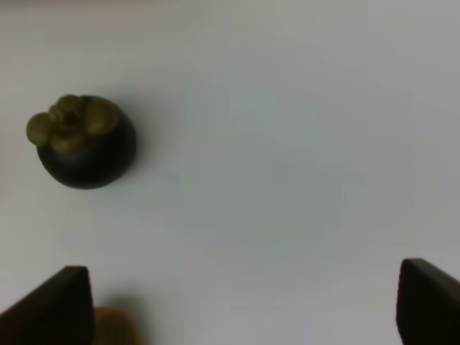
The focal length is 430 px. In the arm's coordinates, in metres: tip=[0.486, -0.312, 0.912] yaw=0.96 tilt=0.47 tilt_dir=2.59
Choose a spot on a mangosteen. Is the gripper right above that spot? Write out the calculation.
Mangosteen: pixel (83, 139)
Where the gripper would land: (243, 238)
Offset right in the picture ≈ -0.094 m
Offset up in the picture ≈ 0.063 m
Picture right, in the arm's axes = (cos(yaw), sin(yaw)) = (cos(0.96), sin(0.96)) = (0.574, 0.819)
Picture up, in the arm's axes = (-sin(yaw), cos(yaw)) = (-0.819, 0.574)
Move = offset right · picture right + offset up · picture up = -0.094 · (0.574, 0.819) + 0.063 · (-0.819, 0.574) = (-0.106, -0.041) m
New position = tip + move = (0.486, -0.312) + (-0.106, -0.041) = (0.380, -0.353) m
Distance to move = √((-0.106)² + (-0.041)²) = 0.114 m
Lined up (within 0.02 m)? 0.114 ≥ 0.02, so no
